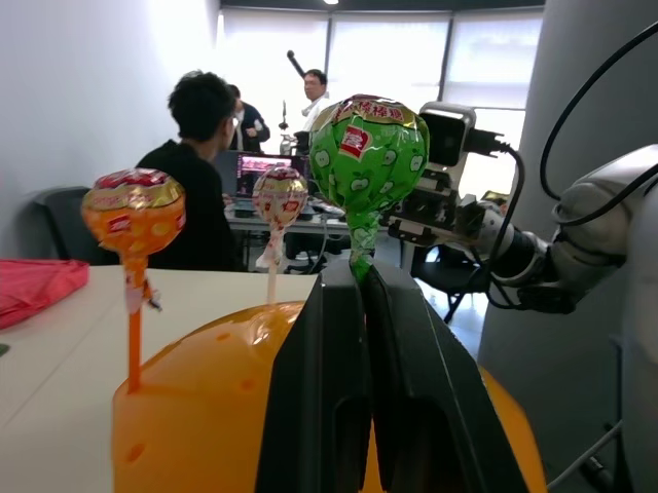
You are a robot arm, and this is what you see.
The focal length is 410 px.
(1) distance from camera to point (348, 197)?
Solution: Point (348, 197) is at a depth of 9.9 cm.
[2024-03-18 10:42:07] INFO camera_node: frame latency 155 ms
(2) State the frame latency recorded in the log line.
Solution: 155 ms
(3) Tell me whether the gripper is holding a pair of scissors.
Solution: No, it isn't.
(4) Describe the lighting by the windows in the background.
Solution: Very bright and washed out
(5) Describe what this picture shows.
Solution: A black gripper holds a green-wrapped lollipop above an orange holder with other lollipops standing in it, with people, a desk and a robot arm in the background of an office-like room.
(6) Is the candy near (367, 155) at a shallower depth than point (105, 182)? Write 1 for yes and 0 for no.
Solution: 1
